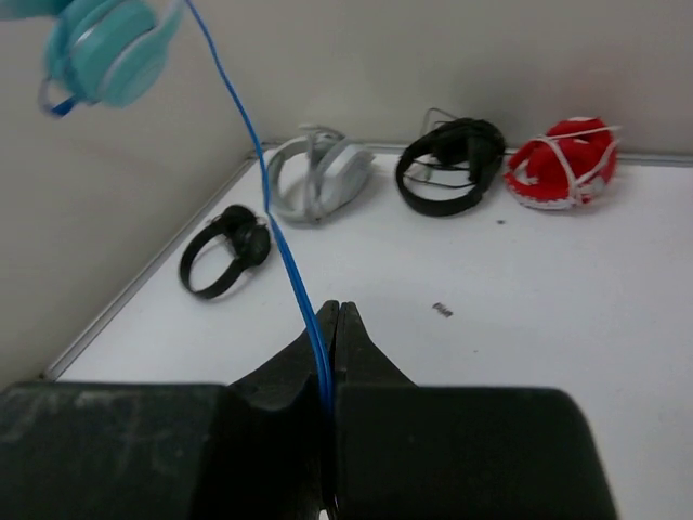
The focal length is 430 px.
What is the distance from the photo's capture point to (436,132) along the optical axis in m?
0.699

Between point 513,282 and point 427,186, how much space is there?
0.242 meters

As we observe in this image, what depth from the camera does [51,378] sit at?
70.8cm

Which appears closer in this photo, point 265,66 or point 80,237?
point 80,237

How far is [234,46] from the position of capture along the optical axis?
86.9cm

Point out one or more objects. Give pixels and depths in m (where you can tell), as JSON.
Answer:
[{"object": "cable", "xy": [288, 259]}, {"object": "headphones", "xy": [108, 49], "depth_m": 0.288}]

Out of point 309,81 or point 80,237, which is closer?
point 80,237

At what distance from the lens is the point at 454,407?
3.3cm

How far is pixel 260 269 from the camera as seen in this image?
2.298 ft

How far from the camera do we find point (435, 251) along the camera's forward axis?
0.608m

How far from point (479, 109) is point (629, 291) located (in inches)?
15.06

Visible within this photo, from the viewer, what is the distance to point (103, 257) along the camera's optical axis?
78.8 cm

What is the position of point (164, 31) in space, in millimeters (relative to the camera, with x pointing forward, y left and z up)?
(311, 142, 166)

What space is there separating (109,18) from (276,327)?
1.365ft

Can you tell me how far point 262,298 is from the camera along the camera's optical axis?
0.653 metres

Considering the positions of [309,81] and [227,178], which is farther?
[227,178]

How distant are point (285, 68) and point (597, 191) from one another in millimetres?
620

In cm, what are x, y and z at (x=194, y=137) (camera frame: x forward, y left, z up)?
(90.9, 34.7, 25.8)
